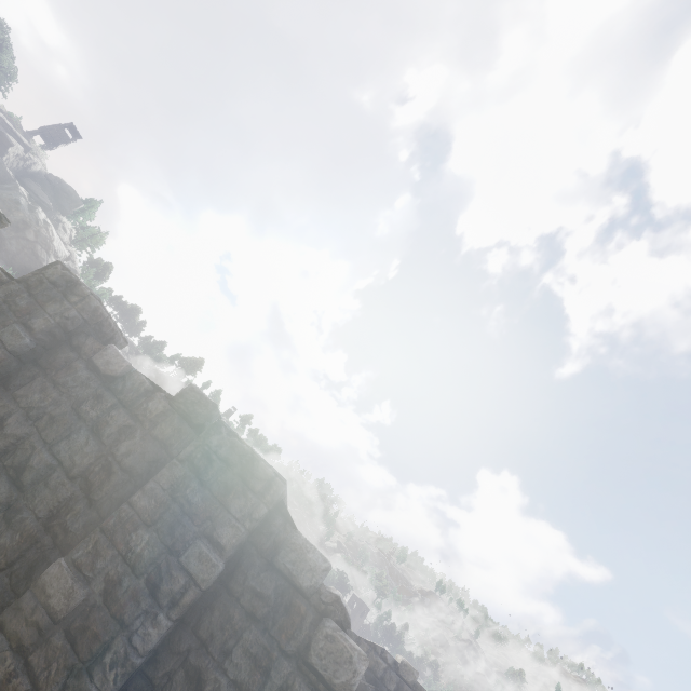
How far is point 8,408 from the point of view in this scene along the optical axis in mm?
4781

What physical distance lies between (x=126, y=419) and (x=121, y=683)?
2.87 m

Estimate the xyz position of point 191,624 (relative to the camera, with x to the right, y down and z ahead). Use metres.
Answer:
(-1.65, 3.00, 3.71)

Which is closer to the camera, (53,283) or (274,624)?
(274,624)

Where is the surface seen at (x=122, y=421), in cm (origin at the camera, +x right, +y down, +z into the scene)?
(-314, 107, 486)

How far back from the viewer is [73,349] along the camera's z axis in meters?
5.43

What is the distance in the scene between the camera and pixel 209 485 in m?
4.16

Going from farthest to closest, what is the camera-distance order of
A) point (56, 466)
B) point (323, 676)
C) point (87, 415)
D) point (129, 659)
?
point (87, 415), point (56, 466), point (323, 676), point (129, 659)

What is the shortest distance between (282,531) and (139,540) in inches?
61.6

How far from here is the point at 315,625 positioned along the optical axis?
384 centimetres

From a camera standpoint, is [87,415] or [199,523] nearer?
[199,523]

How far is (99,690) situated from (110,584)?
0.80 meters

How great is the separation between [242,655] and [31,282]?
6.18 m

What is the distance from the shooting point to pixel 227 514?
400 centimetres

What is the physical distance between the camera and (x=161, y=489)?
4.06 m

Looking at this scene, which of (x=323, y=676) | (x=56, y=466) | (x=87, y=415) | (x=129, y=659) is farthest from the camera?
(x=87, y=415)

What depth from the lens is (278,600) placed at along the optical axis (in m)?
3.92

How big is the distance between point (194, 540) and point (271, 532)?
2.97 ft

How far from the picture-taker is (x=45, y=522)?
4.08m

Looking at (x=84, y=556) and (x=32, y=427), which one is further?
(x=32, y=427)

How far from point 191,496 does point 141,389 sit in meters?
2.01

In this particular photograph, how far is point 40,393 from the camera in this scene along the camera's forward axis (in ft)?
16.3

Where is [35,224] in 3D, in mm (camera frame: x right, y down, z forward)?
(-43293, -16941, 48188)
